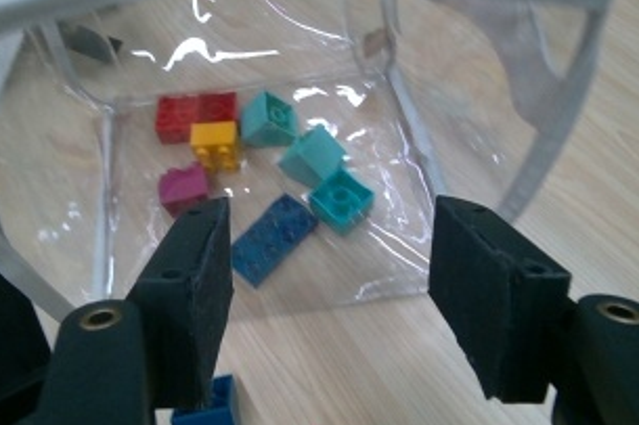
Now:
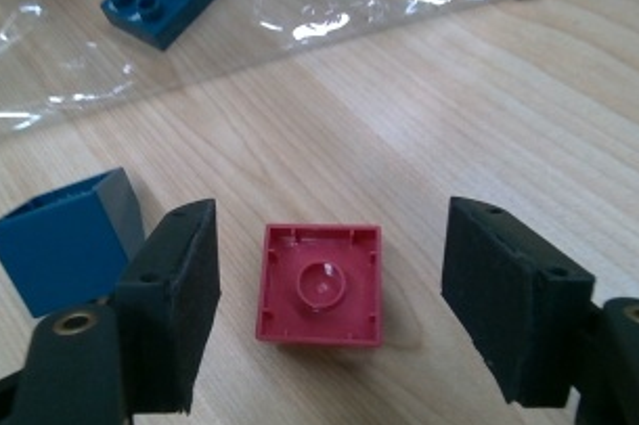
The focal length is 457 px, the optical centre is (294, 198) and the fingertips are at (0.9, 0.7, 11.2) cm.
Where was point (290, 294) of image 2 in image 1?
out of view
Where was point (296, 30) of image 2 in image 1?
[335, 289]
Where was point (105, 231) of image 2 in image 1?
out of view
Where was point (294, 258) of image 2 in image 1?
out of view
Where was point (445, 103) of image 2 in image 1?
[415, 357]
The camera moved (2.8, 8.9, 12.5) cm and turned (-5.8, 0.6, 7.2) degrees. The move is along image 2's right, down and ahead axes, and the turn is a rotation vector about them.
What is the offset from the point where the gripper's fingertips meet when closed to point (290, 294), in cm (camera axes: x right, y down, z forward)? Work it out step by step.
Match in image 1: out of view, so can't triangulate
Estimated depth ≈ 12.1 cm
Right of the camera = (x - centre x) * depth / focal length = (290 - 294) * 12.1 / 457 = -0.1 cm
Down from the camera = (y - centre y) * depth / focal length = (294 - 198) * 12.1 / 457 = 2.5 cm
From the fingertips = (right, down, depth) - fingertips = (-0.1, 2.5, 12.1) - (0.9, 0.7, 11.2) = (-1.0, 1.8, 0.9) cm
Between the fingers? no
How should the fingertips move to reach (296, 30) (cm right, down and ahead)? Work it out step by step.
Match in image 1: (335, 289)
Lens distortion: small
With the camera's turn undone = (335, 289) rotated by (5.8, -0.6, -7.2) degrees = (338, 236)
Shift in y = 236 - 30 = 206 px
Pixels from centre = 236 - 198 = 38 px
Depth = (focal length * move down - pixels from centre * move ahead) / shift = (457 * 8.9 - 38 * 12.5) / 206 = (4067.3 - 475) / 206 = 3592.3 / 206 = 17.4 cm
Right of the camera = (x - centre x) * depth / focal length = (296 - 294) * 17.4 / 457 = 0.1 cm
Down from the camera = (y - centre y) * depth / focal length = (30 - 198) * 17.4 / 457 = -6.4 cm
From the fingertips = (right, down, depth) - fingertips = (0.1, -6.4, 17.4) - (0.9, 0.7, 11.2) = (-0.8, -7.1, 6.2) cm
Between the fingers? no
